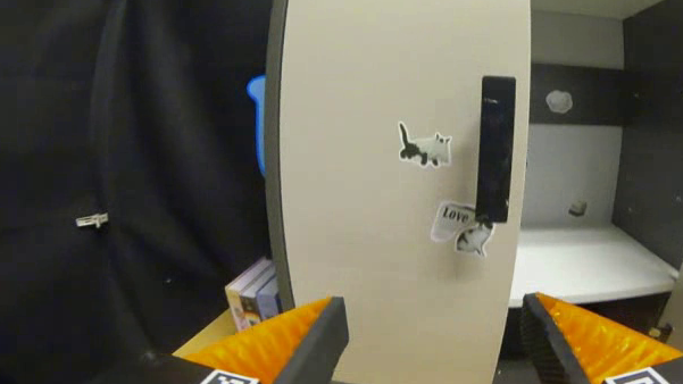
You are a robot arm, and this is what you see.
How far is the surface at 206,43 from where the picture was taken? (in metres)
0.792 m
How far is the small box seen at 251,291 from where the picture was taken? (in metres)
0.599 m
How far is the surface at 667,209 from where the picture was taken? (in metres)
0.372 m
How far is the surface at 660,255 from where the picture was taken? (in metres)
0.388 m
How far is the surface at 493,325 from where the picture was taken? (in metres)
0.377 m
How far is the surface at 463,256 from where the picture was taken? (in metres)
0.360 m
